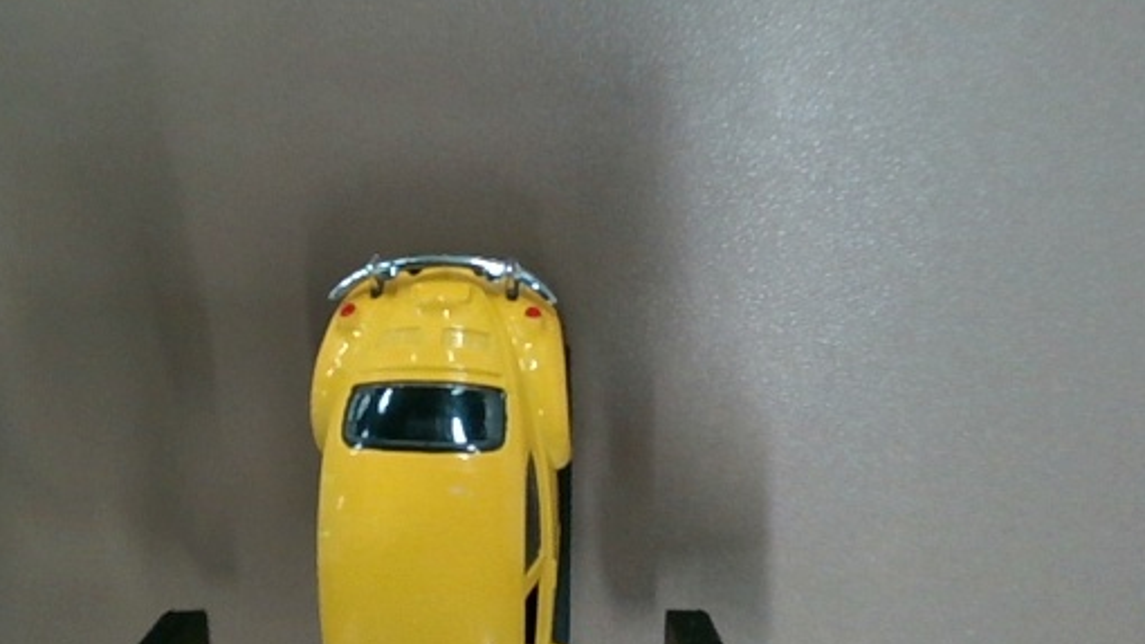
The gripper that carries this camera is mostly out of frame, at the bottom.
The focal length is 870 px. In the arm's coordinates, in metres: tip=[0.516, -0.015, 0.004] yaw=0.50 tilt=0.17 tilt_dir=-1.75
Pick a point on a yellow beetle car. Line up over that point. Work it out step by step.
Yellow beetle car: at (438, 568)
Spot straight below the gripper: (437, 637)
Offset right in the image: about 0.004 m
Offset up in the image: about 0.025 m
Image right, in the arm's axes = (cos(yaw), sin(yaw)) = (cos(0.50), sin(0.50)) = (0.878, 0.479)
Image up, in the arm's axes = (-sin(yaw), cos(yaw)) = (-0.479, 0.878)
Move = offset right * image right + offset up * image up = 0.004 * (0.878, 0.479) + 0.025 * (-0.479, 0.878) = (-0.008, 0.024) m
Target = tip + move = (0.516, -0.015) + (-0.008, 0.024) = (0.508, 0.009) m
Distance to move = sqrt((-0.008)^2 + 0.024^2) = 0.025 m
Already lined up (within 0.02 m)? 0.025 >= 0.02, so no
